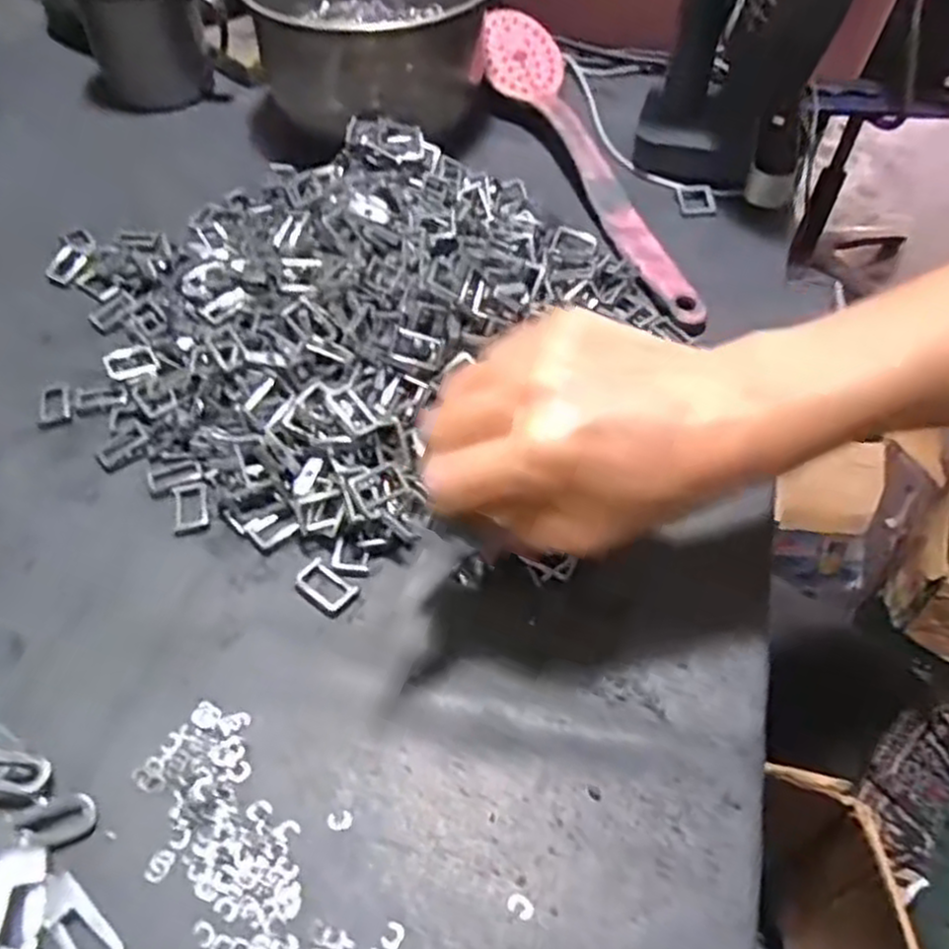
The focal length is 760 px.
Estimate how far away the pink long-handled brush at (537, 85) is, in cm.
50.1
